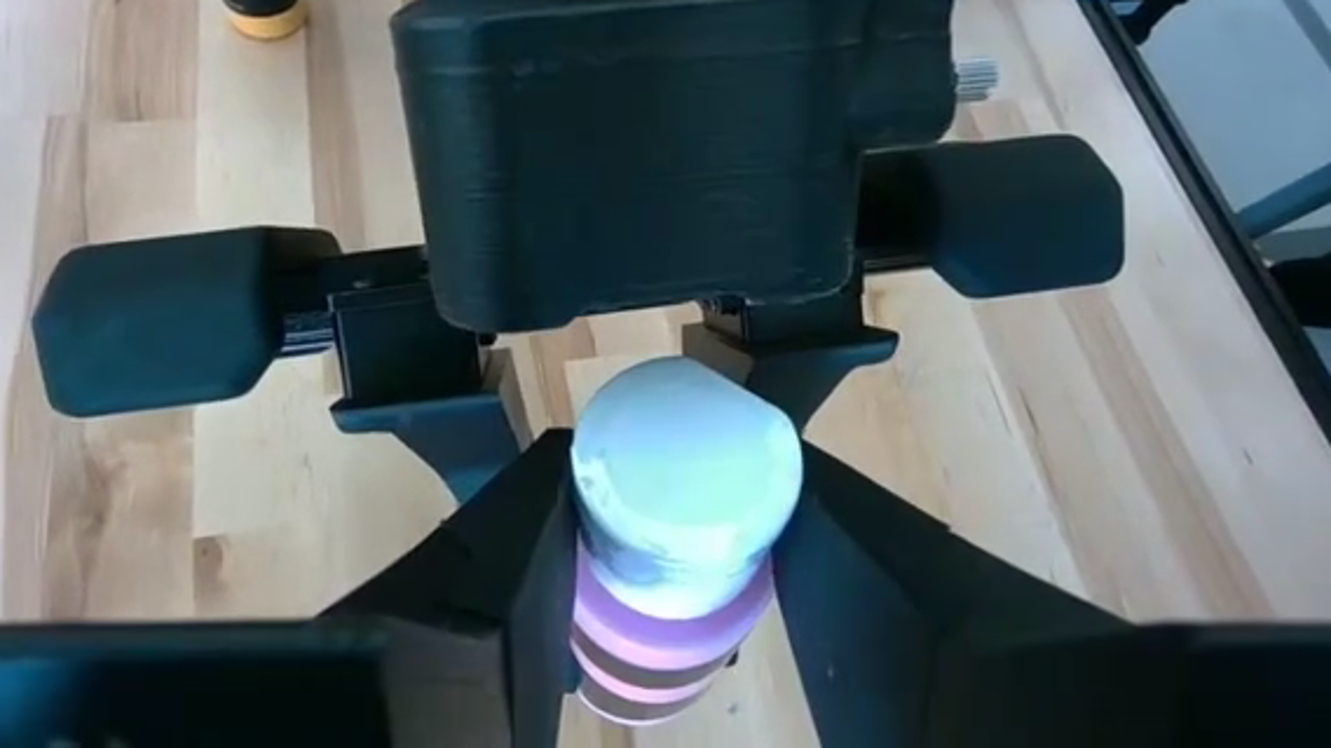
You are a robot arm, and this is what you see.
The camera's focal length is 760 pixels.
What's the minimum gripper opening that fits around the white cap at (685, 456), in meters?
About 0.026m, judging by the image.
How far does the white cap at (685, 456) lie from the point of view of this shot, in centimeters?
I'd say 8.9cm.
